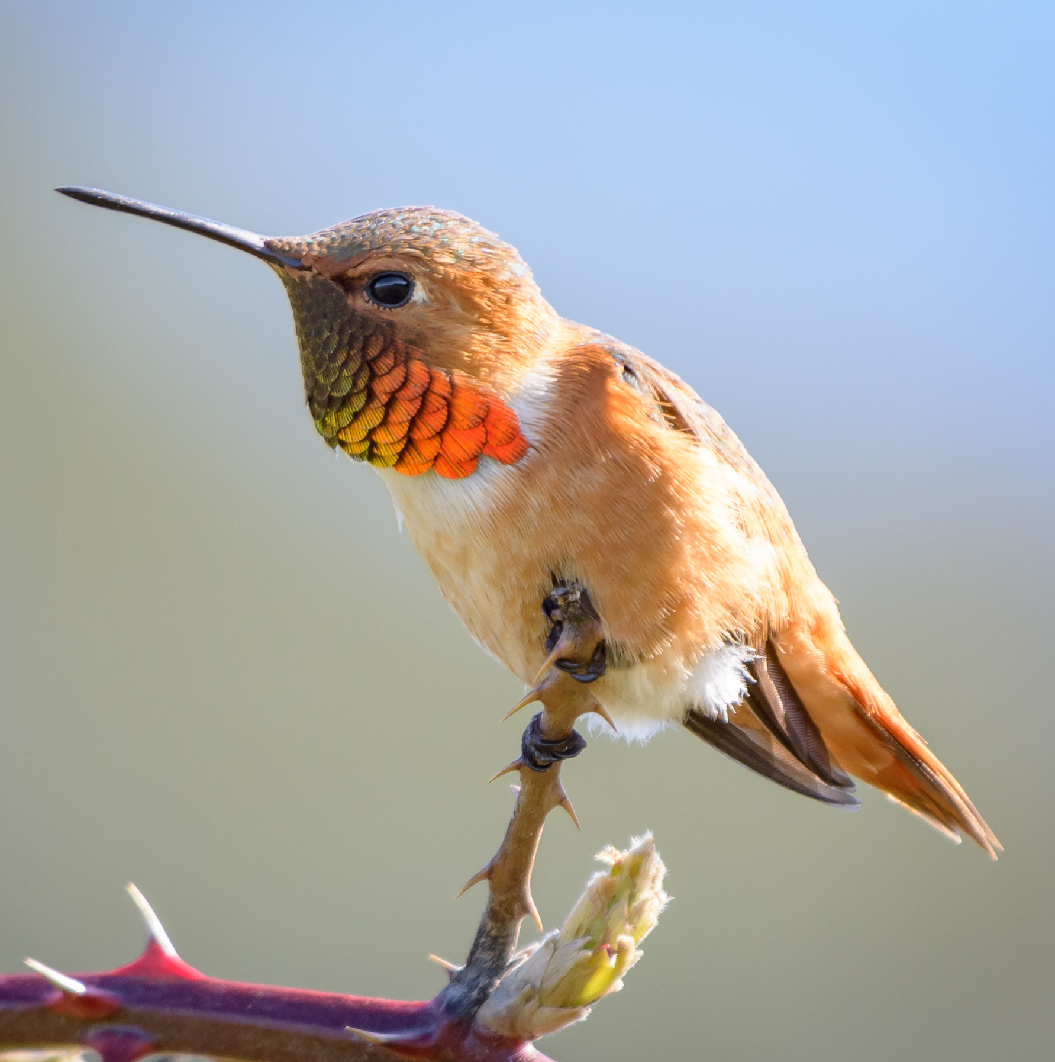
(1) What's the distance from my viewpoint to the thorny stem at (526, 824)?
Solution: Around 106 millimetres
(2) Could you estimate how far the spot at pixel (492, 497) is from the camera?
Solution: Around 123 millimetres
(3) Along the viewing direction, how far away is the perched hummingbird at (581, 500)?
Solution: Around 122 millimetres
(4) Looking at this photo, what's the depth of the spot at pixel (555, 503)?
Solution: Around 122 millimetres
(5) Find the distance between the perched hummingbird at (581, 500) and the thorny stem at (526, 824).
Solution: Around 26 millimetres
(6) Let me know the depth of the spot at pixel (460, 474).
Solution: Around 123 millimetres
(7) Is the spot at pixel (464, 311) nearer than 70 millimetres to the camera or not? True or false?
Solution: False
